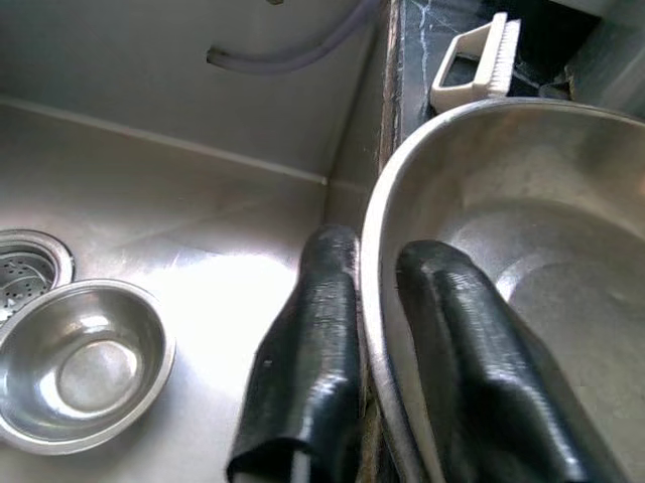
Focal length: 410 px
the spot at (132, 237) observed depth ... 16in
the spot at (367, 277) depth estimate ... 3in
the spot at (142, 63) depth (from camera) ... 16in
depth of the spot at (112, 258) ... 15in
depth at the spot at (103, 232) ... 16in
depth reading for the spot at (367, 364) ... 3in
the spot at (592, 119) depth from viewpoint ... 6in
